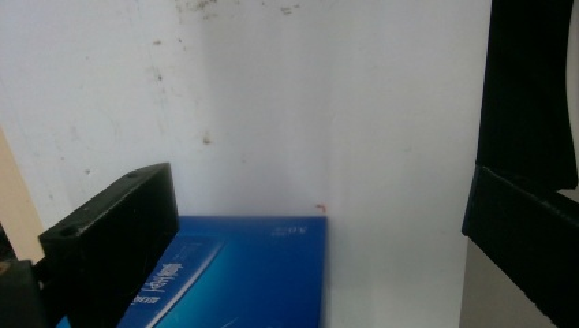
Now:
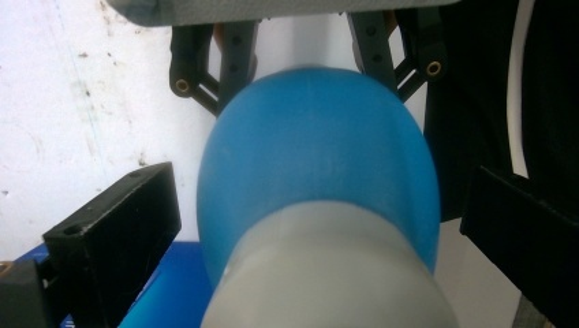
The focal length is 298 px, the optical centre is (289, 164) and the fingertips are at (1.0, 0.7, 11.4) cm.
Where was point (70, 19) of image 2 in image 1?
[147, 11]
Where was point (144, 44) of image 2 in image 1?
[211, 28]
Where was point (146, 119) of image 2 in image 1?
[211, 100]
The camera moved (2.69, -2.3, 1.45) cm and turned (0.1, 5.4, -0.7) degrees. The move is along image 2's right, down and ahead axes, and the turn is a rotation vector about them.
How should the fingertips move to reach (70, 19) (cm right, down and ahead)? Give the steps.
In image 1: (147, 11)
Lens distortion: small
Without the rotation = (147, 11) rotated by (-0.1, -5.4, 0.7) degrees = (113, 2)
Disparity in x = 113 - 70 = 43 px
Pixels from centre = 113 - 289 = -176 px
Depth = (focal length * move right - pixels from centre * move ahead) / disparity = (298 * 2.69 - (-176) * 1.45) / 43 = (801.62 - (-255.2)) / 43 = 1056.82 / 43 = 24.6 cm
Right of the camera ≈ -18.3 cm
Down from the camera ≈ -12.1 cm
From the fingertips = (right, down, depth) - fingertips = (-18.3, -12.1, 24.6) - (1.0, 0.7, 11.4) = (-19.3, -12.8, 13.2) cm
Would the fingertips close on that exact spot? no
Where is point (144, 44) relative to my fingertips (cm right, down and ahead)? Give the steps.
In image 1: (211, 28)
Lens distortion: small
Without the rotation = (211, 28) rotated by (-0.1, -5.4, 0.7) degrees = (182, 23)
Disparity in x = 182 - 144 = 38 px
Pixels from centre = 182 - 289 = -107 px
Depth = (focal length * move right - pixels from centre * move ahead) / disparity = (298 * 2.69 - (-107) * 1.45) / 38 = (801.62 - (-155.15)) / 38 = 956.77 / 38 = 25.2 cm
Right of the camera ≈ -12.5 cm
Down from the camera ≈ -10.3 cm
From the fingertips = (right, down, depth) - fingertips = (-12.5, -10.3, 25.2) - (1.0, 0.7, 11.4) = (-13.5, -11.0, 13.8) cm
Would the fingertips close on that exact spot? no
